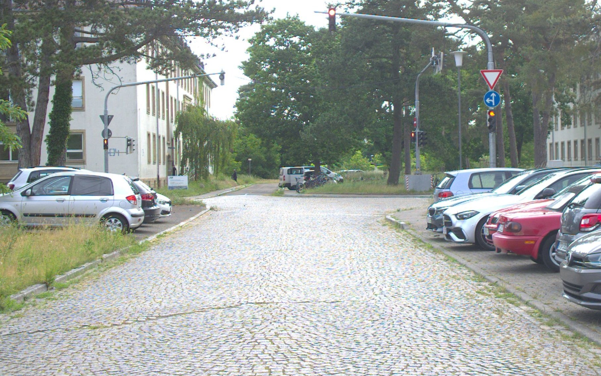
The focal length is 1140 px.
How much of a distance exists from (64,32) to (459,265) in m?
28.9

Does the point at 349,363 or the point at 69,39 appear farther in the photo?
the point at 69,39

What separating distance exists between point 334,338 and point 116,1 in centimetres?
3544

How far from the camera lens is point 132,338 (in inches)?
411

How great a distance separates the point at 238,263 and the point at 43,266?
3.29 meters

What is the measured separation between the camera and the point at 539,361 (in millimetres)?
9131

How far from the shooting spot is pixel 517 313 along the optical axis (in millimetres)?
12402

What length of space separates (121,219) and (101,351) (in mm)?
15966

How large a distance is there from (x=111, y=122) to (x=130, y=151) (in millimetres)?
2288

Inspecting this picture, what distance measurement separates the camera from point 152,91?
7672 centimetres

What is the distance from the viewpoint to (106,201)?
83.6 feet

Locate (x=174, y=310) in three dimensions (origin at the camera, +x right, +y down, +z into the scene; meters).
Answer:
(-1.38, 1.33, 12.45)

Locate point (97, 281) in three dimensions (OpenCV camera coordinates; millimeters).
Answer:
(-2967, 1359, 16659)

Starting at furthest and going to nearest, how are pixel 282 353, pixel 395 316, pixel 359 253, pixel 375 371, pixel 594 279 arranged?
pixel 359 253 → pixel 395 316 → pixel 594 279 → pixel 282 353 → pixel 375 371

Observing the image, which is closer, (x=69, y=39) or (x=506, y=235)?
(x=506, y=235)

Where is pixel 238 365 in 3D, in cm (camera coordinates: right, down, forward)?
(-48, 136, 882)

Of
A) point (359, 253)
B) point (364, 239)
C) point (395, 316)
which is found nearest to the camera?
point (395, 316)

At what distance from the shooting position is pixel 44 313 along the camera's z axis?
42.0 feet

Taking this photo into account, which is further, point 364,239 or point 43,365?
point 364,239

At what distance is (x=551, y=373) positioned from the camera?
8608 millimetres

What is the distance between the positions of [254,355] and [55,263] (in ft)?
29.4

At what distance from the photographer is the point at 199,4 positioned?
41.5 meters

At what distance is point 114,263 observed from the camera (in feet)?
65.1
